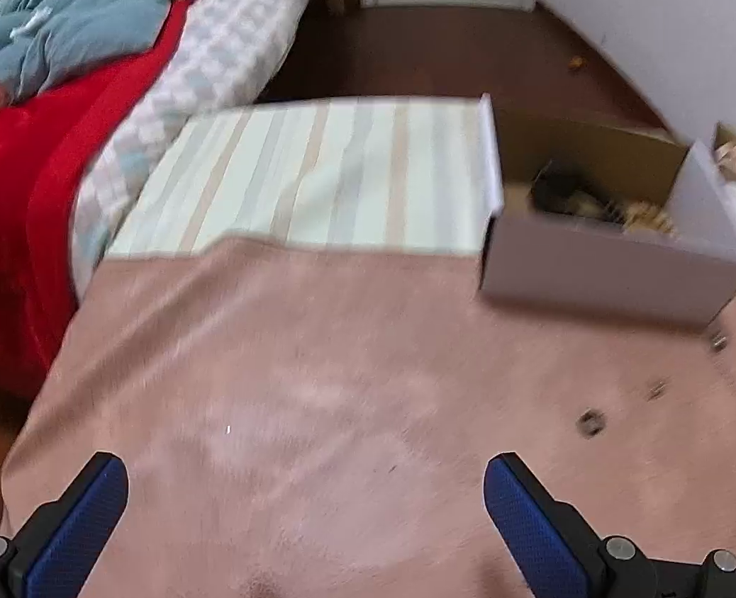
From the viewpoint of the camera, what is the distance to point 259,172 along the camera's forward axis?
0.356m

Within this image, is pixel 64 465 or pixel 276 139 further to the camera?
pixel 276 139

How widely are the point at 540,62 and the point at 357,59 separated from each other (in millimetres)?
723

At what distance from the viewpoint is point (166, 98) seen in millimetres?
424

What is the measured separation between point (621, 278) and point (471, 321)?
0.318ft

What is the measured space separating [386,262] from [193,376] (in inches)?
5.60

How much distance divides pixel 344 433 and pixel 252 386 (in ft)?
0.197

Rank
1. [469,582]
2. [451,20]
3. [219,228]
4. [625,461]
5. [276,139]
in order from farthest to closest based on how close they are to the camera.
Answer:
[451,20] > [276,139] > [219,228] > [625,461] > [469,582]

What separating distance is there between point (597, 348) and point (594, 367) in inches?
0.52

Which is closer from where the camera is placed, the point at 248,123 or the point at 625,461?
the point at 625,461

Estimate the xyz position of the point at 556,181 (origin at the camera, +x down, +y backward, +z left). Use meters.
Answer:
(-0.088, -0.296, -0.142)

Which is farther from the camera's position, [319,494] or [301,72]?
[301,72]

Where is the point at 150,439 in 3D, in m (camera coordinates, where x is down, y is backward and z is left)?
(0.080, -0.217, 0.123)

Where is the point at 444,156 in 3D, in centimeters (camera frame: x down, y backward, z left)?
(-11.9, -34.9, -6.6)

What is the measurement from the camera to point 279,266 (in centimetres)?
28.7

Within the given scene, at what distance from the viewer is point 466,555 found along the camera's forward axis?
0.178m

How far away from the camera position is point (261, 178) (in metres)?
0.350

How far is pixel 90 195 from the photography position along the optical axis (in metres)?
0.318

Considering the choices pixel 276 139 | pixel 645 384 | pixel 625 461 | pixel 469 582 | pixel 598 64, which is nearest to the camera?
pixel 469 582

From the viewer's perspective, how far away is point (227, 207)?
33.1 centimetres

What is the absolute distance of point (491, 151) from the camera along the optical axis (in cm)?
23.9

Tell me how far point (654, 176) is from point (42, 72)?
0.819 meters

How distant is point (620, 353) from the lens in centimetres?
23.6
